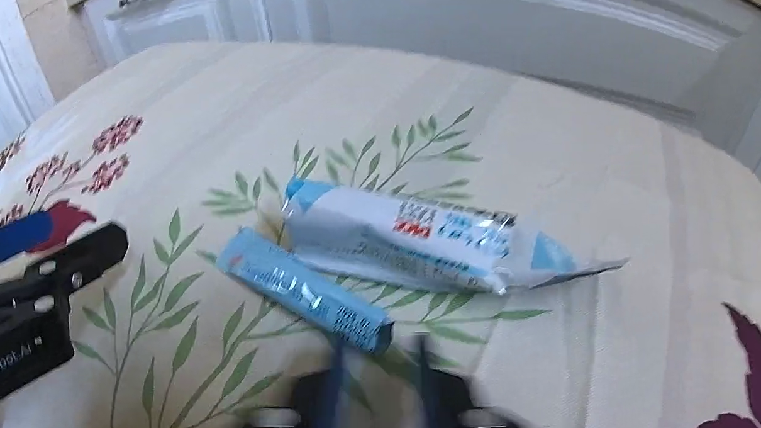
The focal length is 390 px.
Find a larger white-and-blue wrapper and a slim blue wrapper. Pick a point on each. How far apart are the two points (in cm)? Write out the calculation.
Larger white-and-blue wrapper: pixel (343, 230), depth ≈ 14.2 cm
Slim blue wrapper: pixel (255, 261), depth ≈ 15.2 cm
Offset across the image ≈ 3.9 cm
Depth offset = 15.2 - 14.2 = 1.0 cm
Distance = √(offset across the image² + depth offset²) = √(3.9² + 1.0²) = 4.0 cm
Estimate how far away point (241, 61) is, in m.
0.330
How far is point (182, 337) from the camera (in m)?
0.141
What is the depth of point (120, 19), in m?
0.480
